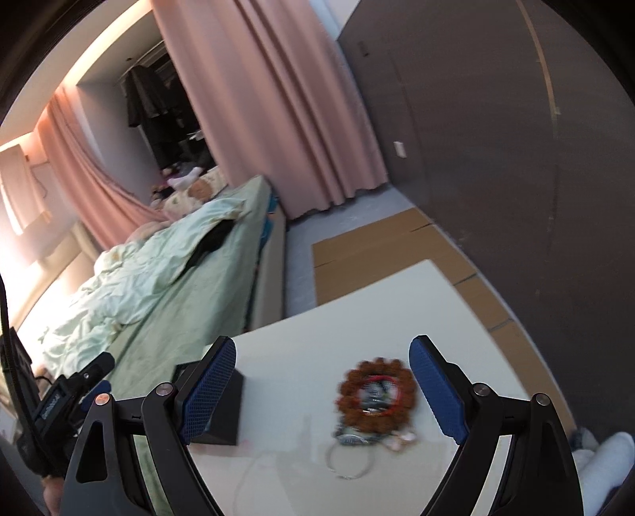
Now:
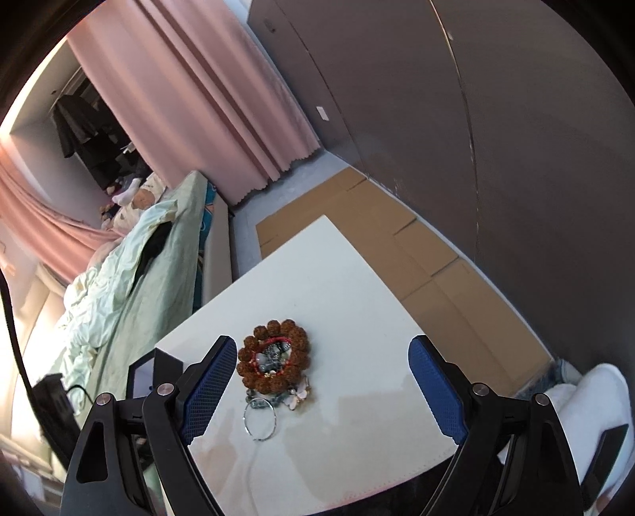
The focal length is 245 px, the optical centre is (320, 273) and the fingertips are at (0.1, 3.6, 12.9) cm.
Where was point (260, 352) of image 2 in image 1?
[361, 387]
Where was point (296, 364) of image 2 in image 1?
[407, 407]
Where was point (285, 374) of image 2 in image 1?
[394, 415]
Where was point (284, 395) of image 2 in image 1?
[384, 435]
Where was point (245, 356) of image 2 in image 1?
[348, 390]
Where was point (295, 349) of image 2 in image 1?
[407, 391]
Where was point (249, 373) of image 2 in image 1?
[353, 410]
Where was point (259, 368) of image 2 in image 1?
[359, 404]
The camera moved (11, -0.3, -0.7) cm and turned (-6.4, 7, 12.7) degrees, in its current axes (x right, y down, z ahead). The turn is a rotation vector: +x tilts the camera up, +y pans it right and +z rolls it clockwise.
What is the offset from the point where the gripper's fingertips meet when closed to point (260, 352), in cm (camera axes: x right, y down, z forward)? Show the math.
In image 1: (361, 387)
Lens distortion: too large to triangulate
Depth by eye ≈ 27.6 cm
Right of the camera ≈ -7.2 cm
Down from the camera ≈ 9.5 cm
From the fingertips = (right, down, depth) − fingertips = (-7.2, 9.5, 27.6) − (0.1, 3.6, 12.9) = (-7.3, 5.9, 14.7) cm
Between the fingers? no
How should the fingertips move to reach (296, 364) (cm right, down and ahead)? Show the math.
In image 1: (407, 407)
Lens distortion: too large to triangulate
Depth by eye ≈ 23.5 cm
Right of the camera ≈ -2.5 cm
Down from the camera ≈ 9.2 cm
From the fingertips = (right, down, depth) − fingertips = (-2.5, 9.2, 23.5) − (0.1, 3.6, 12.9) = (-2.6, 5.6, 10.6) cm
Between the fingers? no
